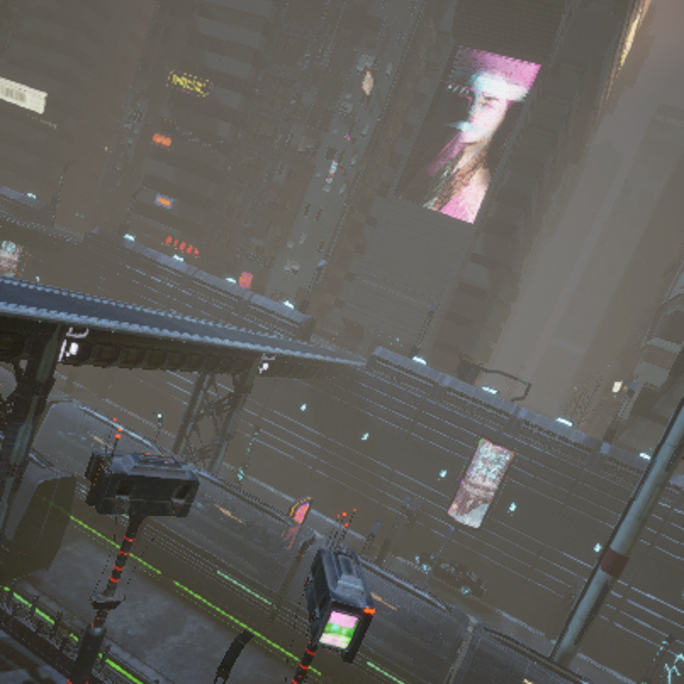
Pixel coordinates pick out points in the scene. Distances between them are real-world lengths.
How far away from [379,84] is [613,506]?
147ft

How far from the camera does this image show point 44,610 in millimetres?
21436

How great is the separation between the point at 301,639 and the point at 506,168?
45.0m

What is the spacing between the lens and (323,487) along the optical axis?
4256cm

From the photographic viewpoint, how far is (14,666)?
58.0ft

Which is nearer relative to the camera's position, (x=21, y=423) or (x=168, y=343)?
(x=21, y=423)

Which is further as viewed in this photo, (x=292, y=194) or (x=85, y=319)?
(x=292, y=194)

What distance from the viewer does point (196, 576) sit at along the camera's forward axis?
25916mm

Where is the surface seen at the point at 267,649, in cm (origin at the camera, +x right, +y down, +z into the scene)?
(-369, 1519, 2504)

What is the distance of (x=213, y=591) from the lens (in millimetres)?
25642

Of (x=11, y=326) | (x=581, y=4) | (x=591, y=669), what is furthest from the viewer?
(x=581, y=4)

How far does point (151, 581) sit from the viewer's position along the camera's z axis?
1067 inches

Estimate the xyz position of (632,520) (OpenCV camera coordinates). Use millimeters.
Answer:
(13144, 8130, 23387)

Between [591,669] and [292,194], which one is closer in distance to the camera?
[591,669]

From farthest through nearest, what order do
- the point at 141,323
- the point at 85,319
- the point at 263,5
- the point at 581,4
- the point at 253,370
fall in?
the point at 263,5 > the point at 581,4 > the point at 253,370 > the point at 141,323 > the point at 85,319

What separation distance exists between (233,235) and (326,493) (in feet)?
105

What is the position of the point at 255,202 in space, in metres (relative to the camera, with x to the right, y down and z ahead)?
(-8.84, -13.81, 58.57)

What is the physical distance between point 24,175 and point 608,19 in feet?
221

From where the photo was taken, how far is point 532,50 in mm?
50885

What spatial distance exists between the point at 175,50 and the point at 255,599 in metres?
61.9

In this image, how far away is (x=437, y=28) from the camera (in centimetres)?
5945

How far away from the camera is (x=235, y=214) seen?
2434 inches

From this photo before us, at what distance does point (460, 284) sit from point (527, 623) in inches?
1246
